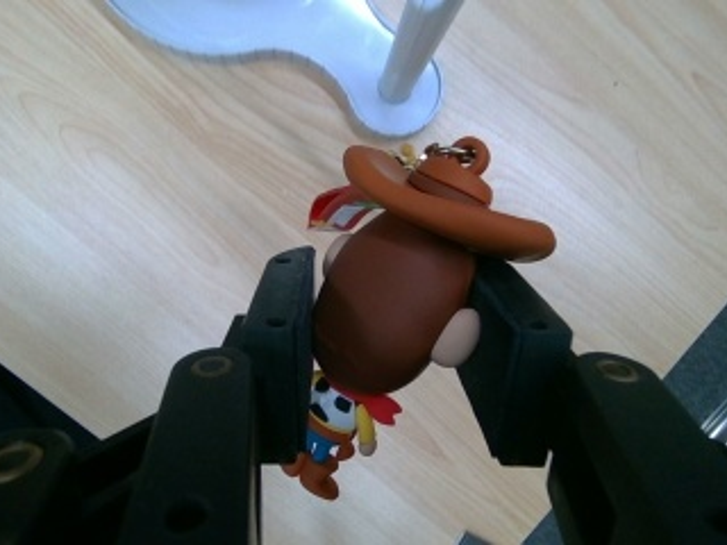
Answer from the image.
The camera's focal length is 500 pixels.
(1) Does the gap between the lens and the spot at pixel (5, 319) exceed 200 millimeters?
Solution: Yes
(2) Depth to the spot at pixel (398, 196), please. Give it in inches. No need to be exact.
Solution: 3 inches
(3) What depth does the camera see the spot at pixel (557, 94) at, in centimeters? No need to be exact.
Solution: 32 centimeters
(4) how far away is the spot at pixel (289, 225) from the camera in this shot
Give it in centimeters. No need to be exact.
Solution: 31 centimeters
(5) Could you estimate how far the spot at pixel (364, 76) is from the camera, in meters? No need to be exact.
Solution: 0.29 meters
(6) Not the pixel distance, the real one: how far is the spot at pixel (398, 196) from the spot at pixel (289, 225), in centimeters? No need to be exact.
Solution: 23 centimeters
